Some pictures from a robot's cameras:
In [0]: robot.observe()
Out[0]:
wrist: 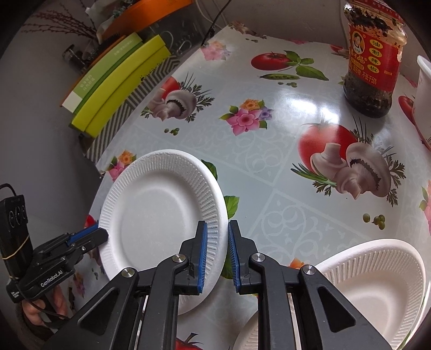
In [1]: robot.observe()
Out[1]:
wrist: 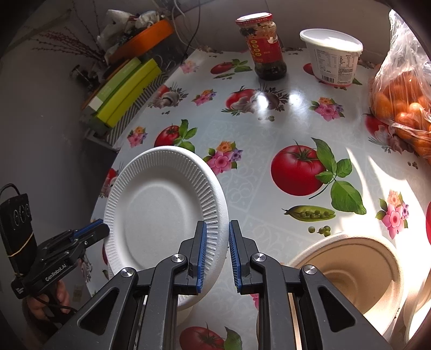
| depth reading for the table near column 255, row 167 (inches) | 8.0 |
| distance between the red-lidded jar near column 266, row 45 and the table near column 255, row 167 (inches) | 8.5 |
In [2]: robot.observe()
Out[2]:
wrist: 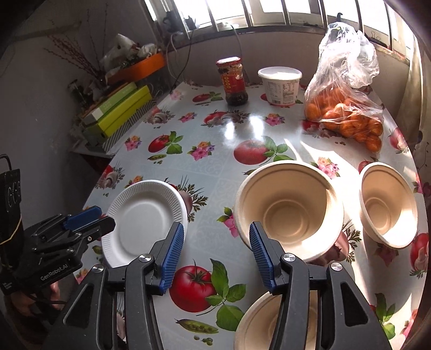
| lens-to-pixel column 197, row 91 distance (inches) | 23.1 |
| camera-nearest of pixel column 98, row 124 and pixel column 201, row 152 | pixel column 201, row 152 |
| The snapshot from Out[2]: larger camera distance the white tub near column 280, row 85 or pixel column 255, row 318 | white tub near column 280, row 85 |
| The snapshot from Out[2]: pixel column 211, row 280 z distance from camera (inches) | 7.5 |
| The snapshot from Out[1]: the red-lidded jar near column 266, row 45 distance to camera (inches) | 7.9 |
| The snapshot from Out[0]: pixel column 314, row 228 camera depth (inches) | 4.2 |
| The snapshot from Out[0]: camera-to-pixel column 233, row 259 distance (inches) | 3.2 |
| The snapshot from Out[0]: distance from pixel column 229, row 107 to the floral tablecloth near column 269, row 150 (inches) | 3.2 |
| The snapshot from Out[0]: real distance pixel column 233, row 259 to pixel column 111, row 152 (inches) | 12.7 |
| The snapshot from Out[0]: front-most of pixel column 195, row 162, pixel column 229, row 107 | pixel column 195, row 162 |
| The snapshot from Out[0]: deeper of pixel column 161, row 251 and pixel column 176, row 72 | pixel column 176, row 72 |
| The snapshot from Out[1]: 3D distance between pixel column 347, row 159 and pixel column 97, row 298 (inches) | 9.9 |
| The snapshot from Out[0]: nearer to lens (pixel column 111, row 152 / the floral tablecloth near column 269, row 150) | floral tablecloth near column 269, row 150 |
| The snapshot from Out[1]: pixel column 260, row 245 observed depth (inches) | 6.4 |
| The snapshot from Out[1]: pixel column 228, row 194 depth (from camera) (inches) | 8.1 |
